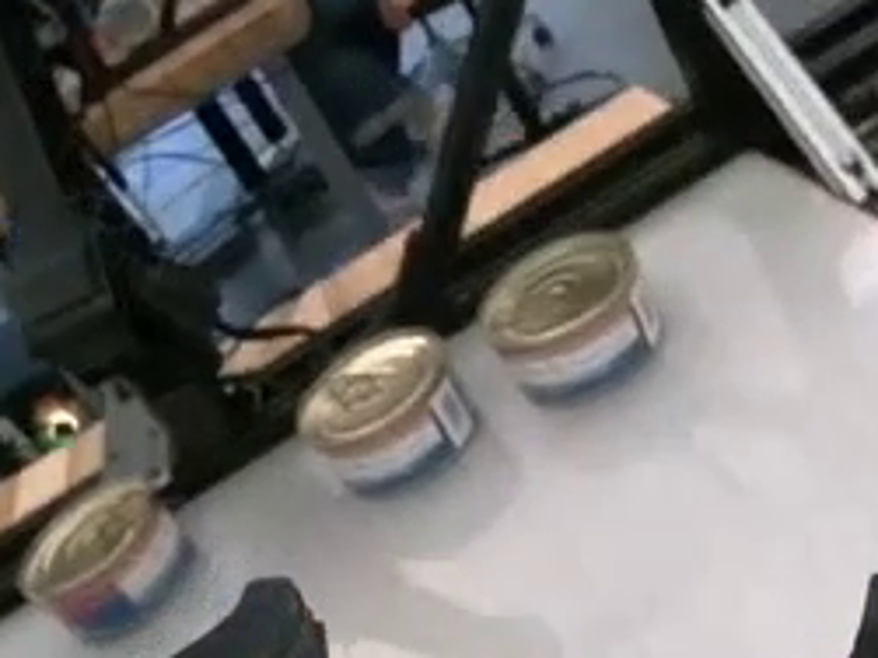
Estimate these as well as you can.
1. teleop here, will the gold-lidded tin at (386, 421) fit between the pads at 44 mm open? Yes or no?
No.
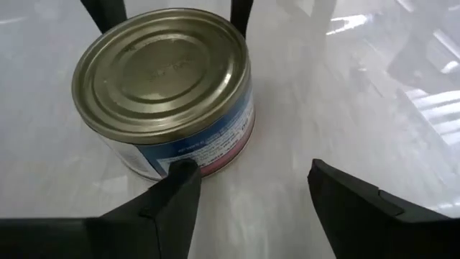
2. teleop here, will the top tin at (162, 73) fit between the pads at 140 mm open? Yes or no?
Yes.
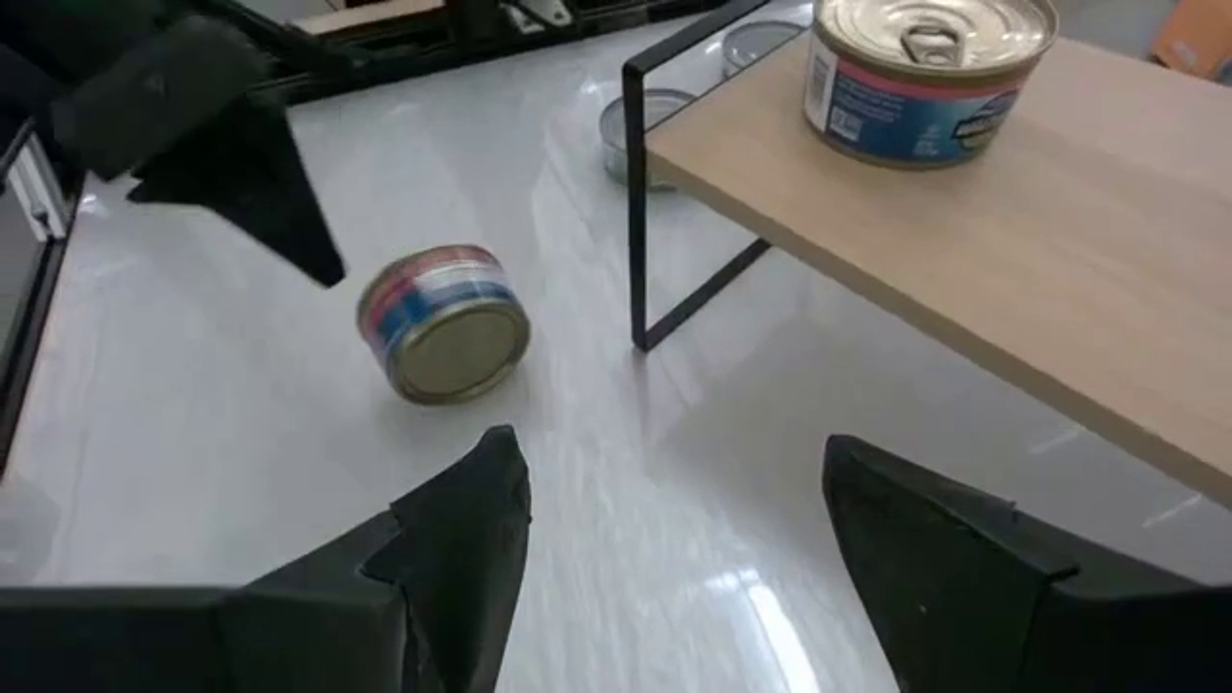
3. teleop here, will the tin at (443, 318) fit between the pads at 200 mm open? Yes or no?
Yes.
